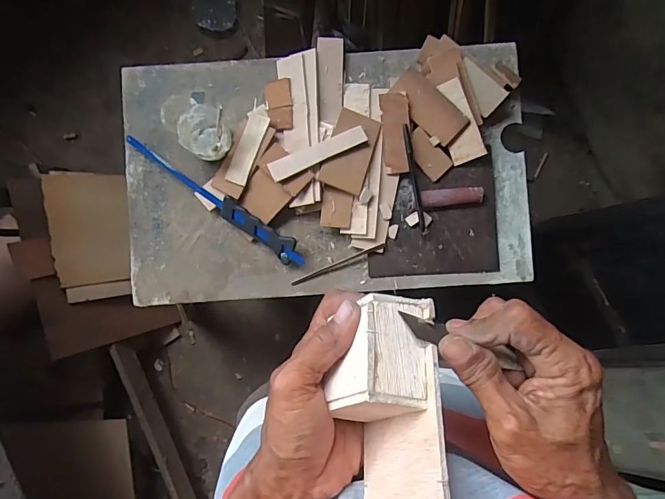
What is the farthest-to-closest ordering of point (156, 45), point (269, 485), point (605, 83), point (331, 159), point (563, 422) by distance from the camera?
point (156, 45) > point (605, 83) > point (331, 159) > point (269, 485) > point (563, 422)

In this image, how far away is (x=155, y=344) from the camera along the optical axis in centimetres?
115.1

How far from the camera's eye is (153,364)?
116.4 cm

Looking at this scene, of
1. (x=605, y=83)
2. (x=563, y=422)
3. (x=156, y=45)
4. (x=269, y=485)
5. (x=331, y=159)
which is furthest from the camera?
(x=156, y=45)

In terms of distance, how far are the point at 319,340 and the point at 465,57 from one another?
0.49 meters

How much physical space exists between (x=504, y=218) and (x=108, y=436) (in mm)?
1041

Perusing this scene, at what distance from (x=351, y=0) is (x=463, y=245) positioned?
2.419ft

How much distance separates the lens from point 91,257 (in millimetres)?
993

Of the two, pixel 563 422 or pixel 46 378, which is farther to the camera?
pixel 46 378

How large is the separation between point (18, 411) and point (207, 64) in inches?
37.37

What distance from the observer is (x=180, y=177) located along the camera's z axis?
61.2 cm

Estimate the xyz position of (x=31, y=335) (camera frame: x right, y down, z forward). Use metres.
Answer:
(-0.728, 0.208, 1.041)

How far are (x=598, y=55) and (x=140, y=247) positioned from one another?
1.05m

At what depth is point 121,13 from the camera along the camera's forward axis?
3.775ft

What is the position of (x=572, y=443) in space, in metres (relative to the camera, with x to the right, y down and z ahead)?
(0.122, 0.099, 0.219)

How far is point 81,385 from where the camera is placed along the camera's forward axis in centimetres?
109.7

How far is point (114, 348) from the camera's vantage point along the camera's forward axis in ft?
3.35

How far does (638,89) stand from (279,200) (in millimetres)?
873

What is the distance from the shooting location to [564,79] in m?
1.08

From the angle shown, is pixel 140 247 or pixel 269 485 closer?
pixel 269 485

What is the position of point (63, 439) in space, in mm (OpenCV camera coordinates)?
(-668, 471, 1069)

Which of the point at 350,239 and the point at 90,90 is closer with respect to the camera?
the point at 350,239

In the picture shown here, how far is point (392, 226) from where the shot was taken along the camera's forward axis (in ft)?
2.00
